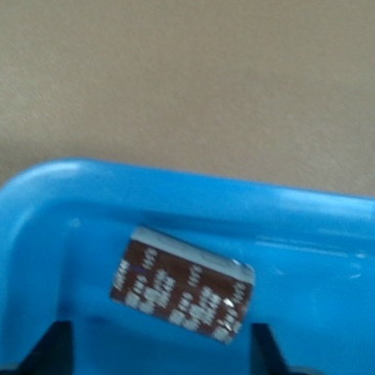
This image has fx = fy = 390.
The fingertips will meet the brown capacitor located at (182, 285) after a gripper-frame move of 9 millimeters to the right, 38 millimeters up and 31 millimeters back.
